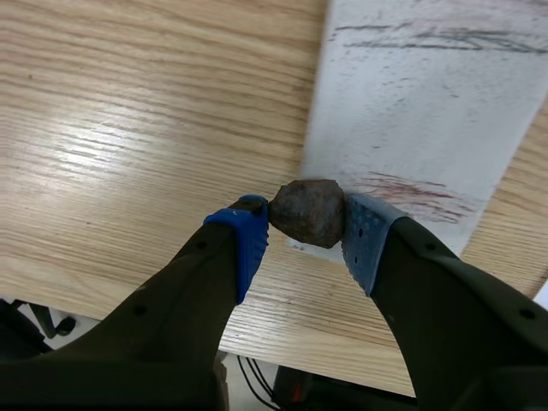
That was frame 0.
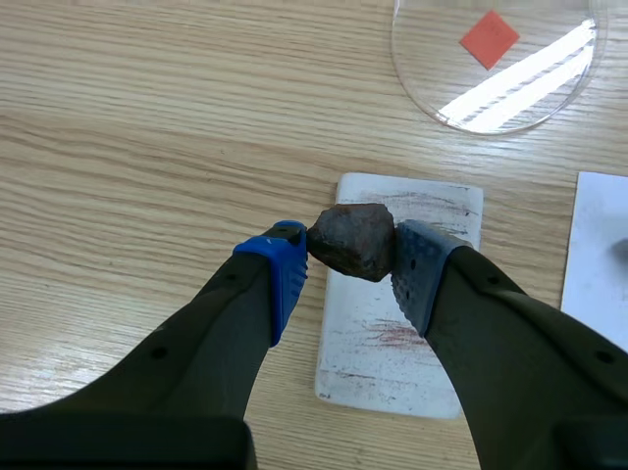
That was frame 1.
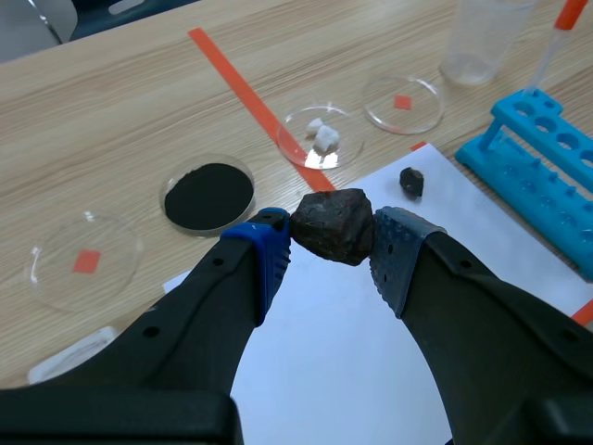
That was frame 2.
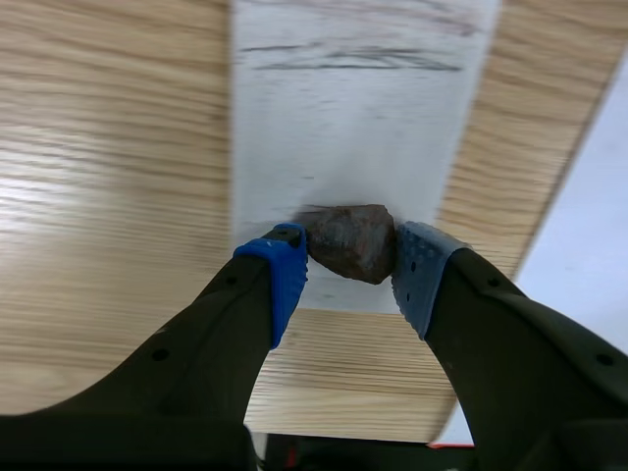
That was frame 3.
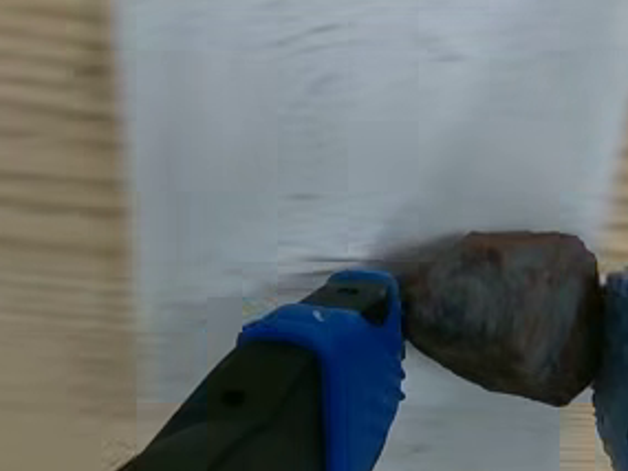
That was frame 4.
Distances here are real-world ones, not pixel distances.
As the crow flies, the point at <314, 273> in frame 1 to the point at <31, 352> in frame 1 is 14.6 centimeters.
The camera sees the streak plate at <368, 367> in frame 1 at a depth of 16.4 centimeters.
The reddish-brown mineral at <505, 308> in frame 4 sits 13.1 centimeters from the camera.
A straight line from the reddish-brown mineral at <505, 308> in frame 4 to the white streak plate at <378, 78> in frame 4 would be 4.2 centimeters long.
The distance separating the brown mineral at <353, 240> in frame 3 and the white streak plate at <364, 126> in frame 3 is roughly 4.0 centimeters.
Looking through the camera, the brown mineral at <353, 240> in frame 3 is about 13.3 centimeters away.
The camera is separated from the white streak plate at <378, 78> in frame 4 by 11.2 centimeters.
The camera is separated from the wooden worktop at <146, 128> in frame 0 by 12.9 centimeters.
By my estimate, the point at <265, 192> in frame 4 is 12.0 centimeters from the camera.
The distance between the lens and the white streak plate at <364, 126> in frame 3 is 10.9 centimeters.
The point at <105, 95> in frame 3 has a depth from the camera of 10.9 centimeters.
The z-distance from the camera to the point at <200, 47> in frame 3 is 10.3 centimeters.
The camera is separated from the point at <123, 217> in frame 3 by 12.9 centimeters.
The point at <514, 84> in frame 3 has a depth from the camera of 10.9 centimeters.
